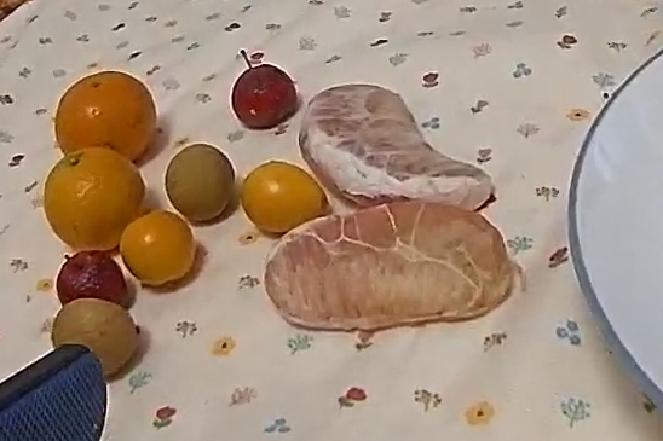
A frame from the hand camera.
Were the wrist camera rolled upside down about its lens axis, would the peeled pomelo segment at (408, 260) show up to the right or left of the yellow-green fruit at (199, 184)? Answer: left
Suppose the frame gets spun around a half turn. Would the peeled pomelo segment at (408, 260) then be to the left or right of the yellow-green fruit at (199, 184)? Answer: left
